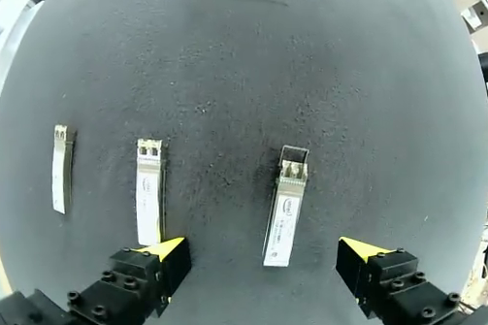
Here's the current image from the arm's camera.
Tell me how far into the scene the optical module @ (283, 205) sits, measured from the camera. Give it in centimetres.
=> 9.9
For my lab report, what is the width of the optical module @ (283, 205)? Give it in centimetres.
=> 1.4
